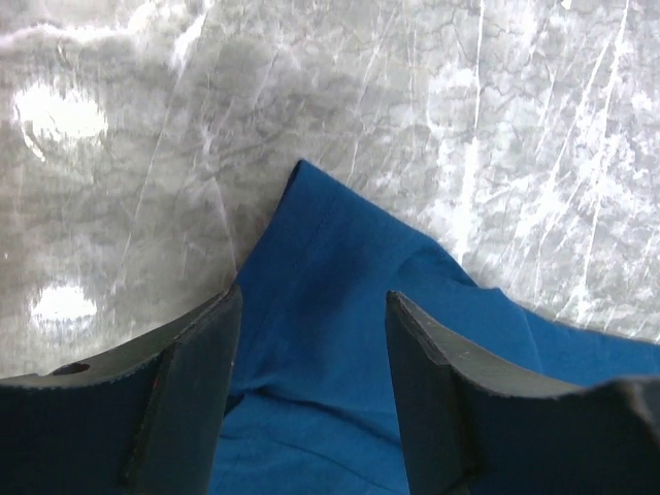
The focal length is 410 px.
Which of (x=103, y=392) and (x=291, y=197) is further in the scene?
(x=291, y=197)

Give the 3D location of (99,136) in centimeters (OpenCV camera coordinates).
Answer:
(-8.0, -4.0, 14.0)

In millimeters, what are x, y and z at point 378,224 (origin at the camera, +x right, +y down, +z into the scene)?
(23, -12, 184)

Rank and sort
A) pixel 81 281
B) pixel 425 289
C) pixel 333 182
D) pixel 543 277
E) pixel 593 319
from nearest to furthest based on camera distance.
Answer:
pixel 81 281 < pixel 333 182 < pixel 425 289 < pixel 543 277 < pixel 593 319

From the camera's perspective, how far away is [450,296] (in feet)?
0.669

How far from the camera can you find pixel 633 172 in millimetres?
259

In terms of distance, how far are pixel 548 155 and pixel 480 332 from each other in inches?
4.22

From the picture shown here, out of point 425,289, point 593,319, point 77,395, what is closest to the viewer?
point 77,395

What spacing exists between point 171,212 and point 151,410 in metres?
0.096

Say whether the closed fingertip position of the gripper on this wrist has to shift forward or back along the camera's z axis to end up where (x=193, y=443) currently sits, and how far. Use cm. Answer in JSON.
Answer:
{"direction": "back", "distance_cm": 5.0}

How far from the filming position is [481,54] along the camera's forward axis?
7.50 inches

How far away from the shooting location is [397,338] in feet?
0.407

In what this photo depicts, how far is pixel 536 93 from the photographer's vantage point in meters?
0.210

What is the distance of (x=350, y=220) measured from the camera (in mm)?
180

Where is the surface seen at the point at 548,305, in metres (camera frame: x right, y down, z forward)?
(0.143, 0.036, 0.262)

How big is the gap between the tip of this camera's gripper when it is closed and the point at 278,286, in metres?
0.033

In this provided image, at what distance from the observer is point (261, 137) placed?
16.2cm

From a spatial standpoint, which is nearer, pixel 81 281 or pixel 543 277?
pixel 81 281

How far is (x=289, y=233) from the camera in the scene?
0.175 meters

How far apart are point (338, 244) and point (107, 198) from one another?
94 millimetres

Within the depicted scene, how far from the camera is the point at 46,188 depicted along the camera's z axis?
0.455ft

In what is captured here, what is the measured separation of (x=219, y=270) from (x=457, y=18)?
155 mm

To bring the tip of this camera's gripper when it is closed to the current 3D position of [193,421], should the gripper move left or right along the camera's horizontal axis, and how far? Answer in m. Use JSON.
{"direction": "left", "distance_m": 0.028}

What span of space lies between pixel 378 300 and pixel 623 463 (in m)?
0.158

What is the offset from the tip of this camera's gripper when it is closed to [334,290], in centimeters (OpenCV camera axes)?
(0.9, 0.1, 3.6)

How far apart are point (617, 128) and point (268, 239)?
0.730ft

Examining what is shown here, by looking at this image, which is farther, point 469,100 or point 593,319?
point 593,319
